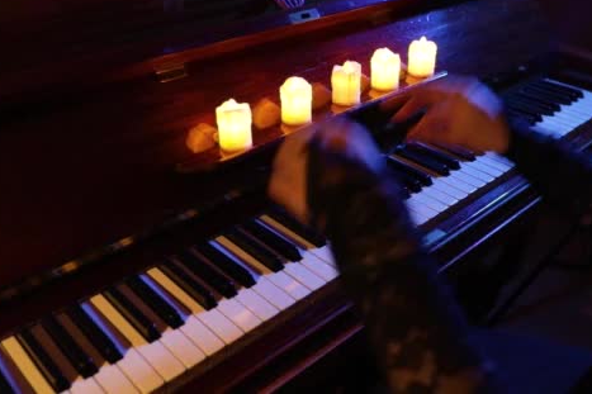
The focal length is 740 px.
[request] Judging from the image, how far is the spot at pixel (347,81) from the white piano key near (197,316)?
a. 190 mm b. 415 mm
[reply] b
[request] Judging from the image, how far is the spot at pixel (401,308) from the lit candle near (233,126)?
a. 379 mm b. 585 mm
[reply] a
[request] Judging from the image, how far is the spot at pixel (117,188) from the spot at pixel (299,326)?
a. 523 mm b. 1901 mm c. 997 mm d. 274 mm
[reply] d
